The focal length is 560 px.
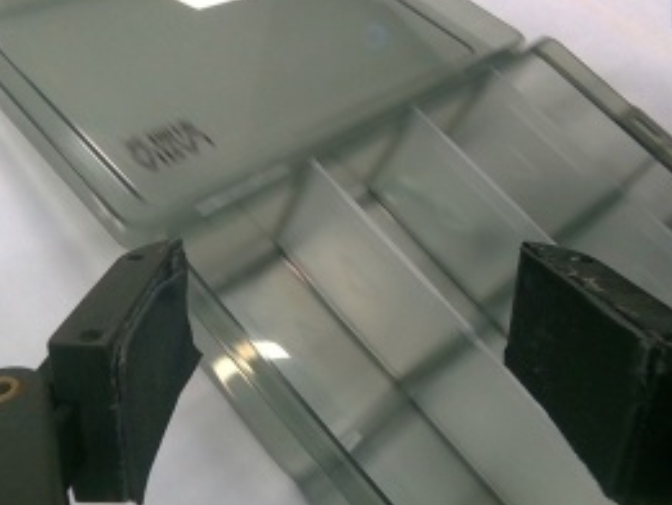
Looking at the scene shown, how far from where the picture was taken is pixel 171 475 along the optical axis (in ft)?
0.46

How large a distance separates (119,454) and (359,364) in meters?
0.12

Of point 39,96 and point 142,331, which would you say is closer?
point 142,331

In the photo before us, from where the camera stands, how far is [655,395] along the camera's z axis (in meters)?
0.07

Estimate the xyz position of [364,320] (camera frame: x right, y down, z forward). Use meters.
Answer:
(0.009, 0.022, 0.178)

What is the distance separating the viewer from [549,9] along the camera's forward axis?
34.8 cm

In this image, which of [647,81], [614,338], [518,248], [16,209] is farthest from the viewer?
[647,81]

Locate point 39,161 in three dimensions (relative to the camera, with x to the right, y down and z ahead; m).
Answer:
(-0.096, -0.030, 0.175)

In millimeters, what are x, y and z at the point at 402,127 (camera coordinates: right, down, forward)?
(22, -42, 194)

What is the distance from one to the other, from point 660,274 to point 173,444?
0.17m

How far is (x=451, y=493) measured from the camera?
166 mm

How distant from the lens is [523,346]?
0.09 m

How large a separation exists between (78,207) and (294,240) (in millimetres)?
69

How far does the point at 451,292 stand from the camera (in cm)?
20.4

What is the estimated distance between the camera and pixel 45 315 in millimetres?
151

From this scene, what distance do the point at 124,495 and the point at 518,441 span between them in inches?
4.58

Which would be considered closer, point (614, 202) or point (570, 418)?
point (570, 418)

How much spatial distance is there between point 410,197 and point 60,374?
156 mm

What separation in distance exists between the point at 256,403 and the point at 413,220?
9.3cm

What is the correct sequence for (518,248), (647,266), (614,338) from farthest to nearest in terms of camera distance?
(647,266) → (518,248) → (614,338)

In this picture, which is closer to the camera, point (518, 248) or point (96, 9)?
point (518, 248)

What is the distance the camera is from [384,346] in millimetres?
177

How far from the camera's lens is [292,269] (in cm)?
18.6
